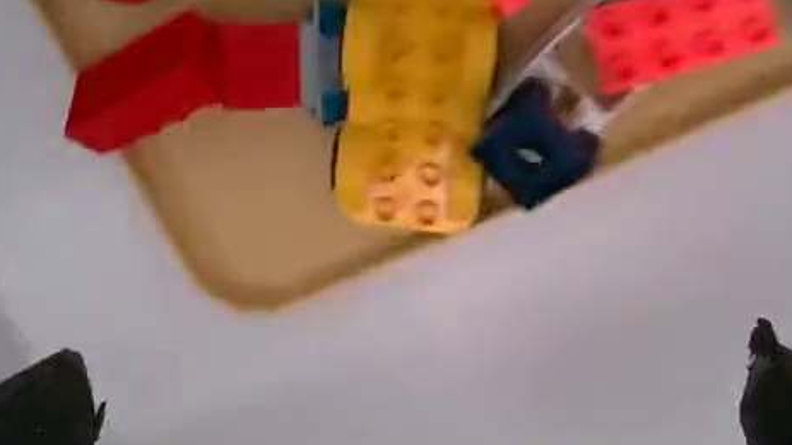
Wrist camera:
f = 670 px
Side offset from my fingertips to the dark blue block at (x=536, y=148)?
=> 1.6 inches to the right
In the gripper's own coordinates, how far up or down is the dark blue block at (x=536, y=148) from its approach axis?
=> 1.3 inches down
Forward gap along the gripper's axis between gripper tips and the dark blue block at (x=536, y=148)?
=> around 5.5 inches
